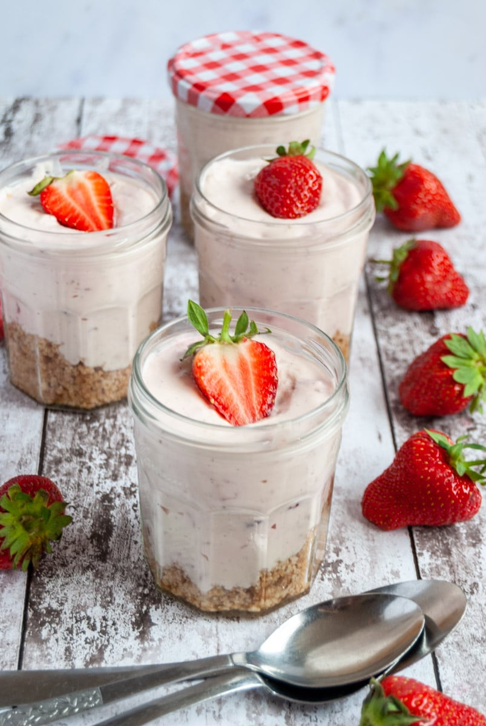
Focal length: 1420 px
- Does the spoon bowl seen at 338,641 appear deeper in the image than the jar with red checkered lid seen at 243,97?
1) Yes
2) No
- 2)
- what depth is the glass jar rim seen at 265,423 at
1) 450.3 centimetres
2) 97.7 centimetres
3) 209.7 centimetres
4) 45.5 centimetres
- 4)
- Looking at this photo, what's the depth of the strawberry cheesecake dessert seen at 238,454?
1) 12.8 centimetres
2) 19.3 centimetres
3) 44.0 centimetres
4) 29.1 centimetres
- 3)
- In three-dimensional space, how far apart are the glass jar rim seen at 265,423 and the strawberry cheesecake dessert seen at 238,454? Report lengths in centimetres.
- 2.0 centimetres
